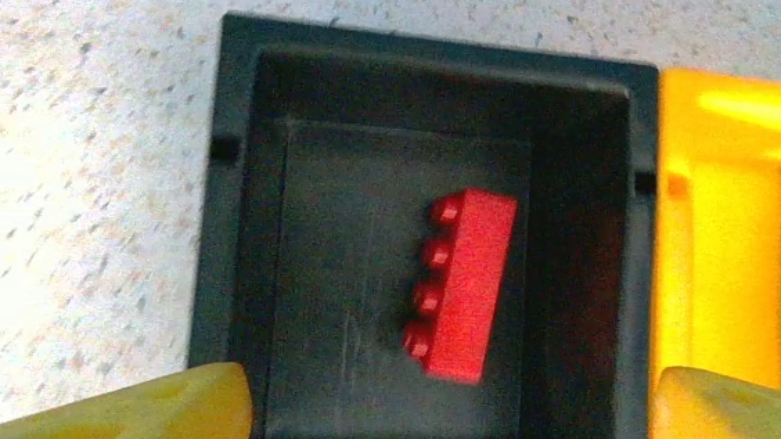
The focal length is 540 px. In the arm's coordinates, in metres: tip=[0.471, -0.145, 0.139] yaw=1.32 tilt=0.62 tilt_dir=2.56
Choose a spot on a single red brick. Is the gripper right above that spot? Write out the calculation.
Single red brick: pixel (463, 283)
Going straight down, the gripper lands at: (381, 318)
Error right in the image ≈ 0.024 m
Error up in the image ≈ 0.014 m
Image right, in the arm's axes = (cos(yaw), sin(yaw)) = (cos(1.32), sin(1.32)) = (0.248, 0.969)
Image up, in the arm's axes = (-sin(yaw), cos(yaw)) = (-0.969, 0.248)
Move = error right × image right + error up × image up = 0.024 × (0.248, 0.969) + 0.014 × (-0.969, 0.248) = (-0.008, 0.027) m
Target = tip + move = (0.471, -0.145) + (-0.008, 0.027) = (0.463, -0.118) m
Length of the move = √((-0.008)² + 0.027²) = 0.028 m
Lined up (within 0.02 m)? 0.028 ≥ 0.02, so no
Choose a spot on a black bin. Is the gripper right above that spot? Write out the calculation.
Black bin: pixel (222, 211)
Going straight down, the gripper lands at: (381, 318)
Error right in the image ≈ -0.047 m
Error up in the image ≈ 0.034 m
Image right, in the arm's axes = (cos(yaw), sin(yaw)) = (cos(1.32), sin(1.32)) = (0.248, 0.969)
Image up, in the arm's axes = (-sin(yaw), cos(yaw)) = (-0.969, 0.248)
Move = error right × image right + error up × image up = -0.047 × (0.248, 0.969) + 0.034 × (-0.969, 0.248) = (-0.045, -0.037) m
Target = tip + move = (0.471, -0.145) + (-0.045, -0.037) = (0.426, -0.182) m
Length of the move = √((-0.045)² + (-0.037)²) = 0.058 m
Lined up (within 0.02 m)? 0.058 ≥ 0.02, so no
